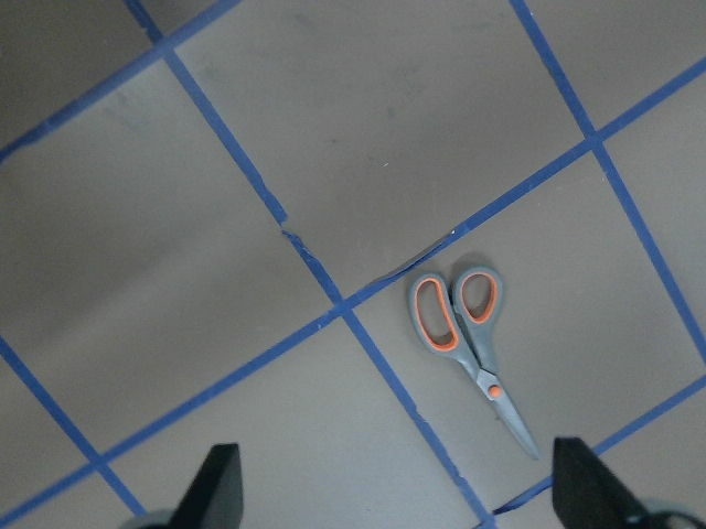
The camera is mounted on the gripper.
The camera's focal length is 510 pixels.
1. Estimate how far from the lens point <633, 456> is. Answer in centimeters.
45.6 centimeters
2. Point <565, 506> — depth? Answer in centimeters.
13.6 centimeters
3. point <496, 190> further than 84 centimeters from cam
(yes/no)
no
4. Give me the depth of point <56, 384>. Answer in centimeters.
40.8 centimeters
